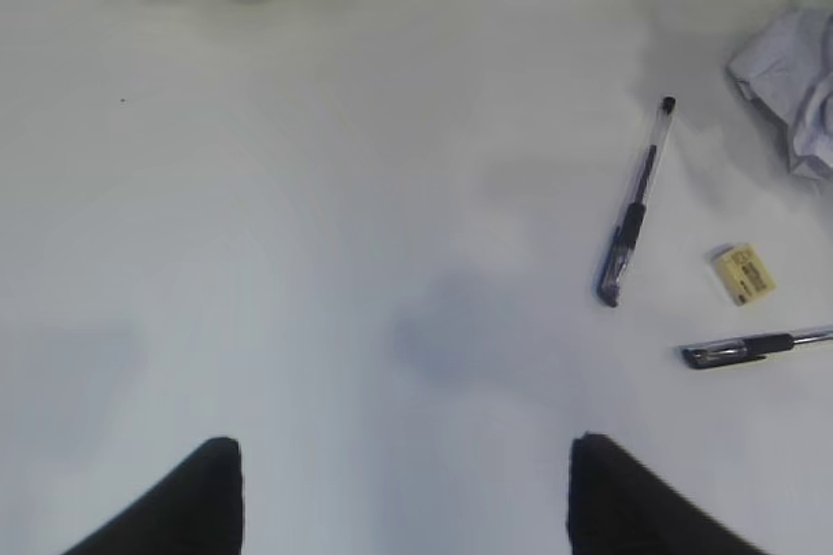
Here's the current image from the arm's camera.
- Suppose you stand behind the camera facing the same way. Which shoulder, right or left, is the eraser closer to?
= right
- After a pan to centre the eraser that goes twice as far as needed, on which side of centre does the eraser end up, right or left?
= left
